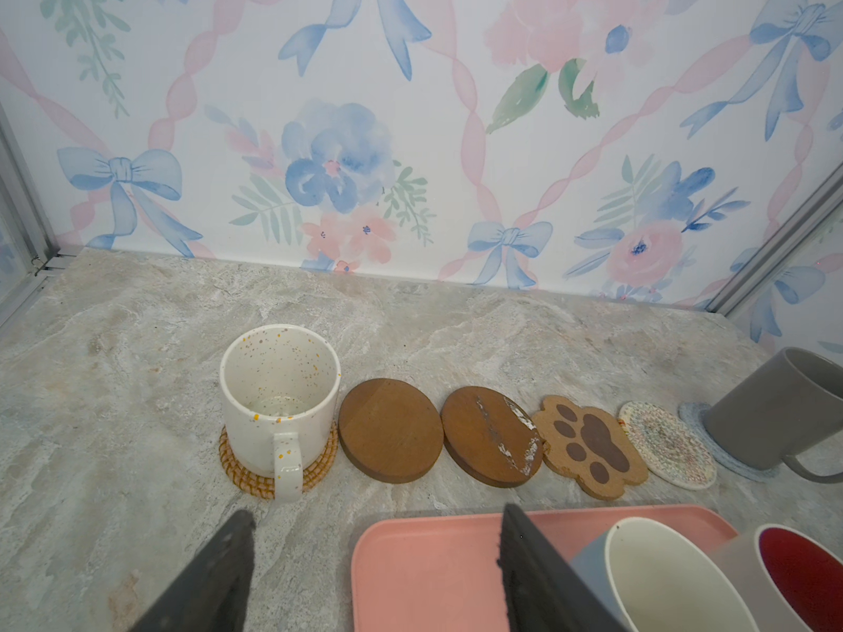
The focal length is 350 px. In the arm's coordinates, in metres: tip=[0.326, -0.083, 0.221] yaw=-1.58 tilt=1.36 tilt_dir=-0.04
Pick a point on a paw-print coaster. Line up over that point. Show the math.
Paw-print coaster: pixel (590, 446)
Spot straight below the gripper: below the picture
Offset right in the picture ≈ 0.280 m
Offset up in the picture ≈ 0.181 m
Picture right, in the arm's axes = (cos(yaw), sin(yaw)) = (cos(-1.58), sin(-1.58)) = (-0.009, -1.000)
Picture up, in the arm's axes = (-sin(yaw), cos(yaw)) = (1.000, -0.009)
Move = offset right * picture right + offset up * picture up = 0.280 * (-0.009, -1.000) + 0.181 * (1.000, -0.009) = (0.178, -0.282) m
New position = tip + move = (0.326, -0.083) + (0.178, -0.282) = (0.504, -0.365) m
Distance to move = sqrt(0.178^2 + (-0.282)^2) = 0.333 m
Lined up already (within 0.02 m)? 0.333 >= 0.02, so no
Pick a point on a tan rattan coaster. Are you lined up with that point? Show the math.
Tan rattan coaster: pixel (251, 481)
Spot straight below the gripper: below the picture
Offset right in the picture ≈ -0.067 m
Offset up in the picture ≈ 0.109 m
Picture right, in the arm's axes = (cos(yaw), sin(yaw)) = (cos(-1.58), sin(-1.58)) = (-0.009, -1.000)
Picture up, in the arm's axes = (-sin(yaw), cos(yaw)) = (1.000, -0.009)
Move = offset right * picture right + offset up * picture up = -0.067 * (-0.009, -1.000) + 0.109 * (1.000, -0.009) = (0.110, 0.066) m
New position = tip + move = (0.326, -0.083) + (0.110, 0.066) = (0.436, -0.017) m
Distance to move = sqrt(0.110^2 + 0.066^2) = 0.128 m
Lined up (within 0.02 m)? 0.128 >= 0.02, so no
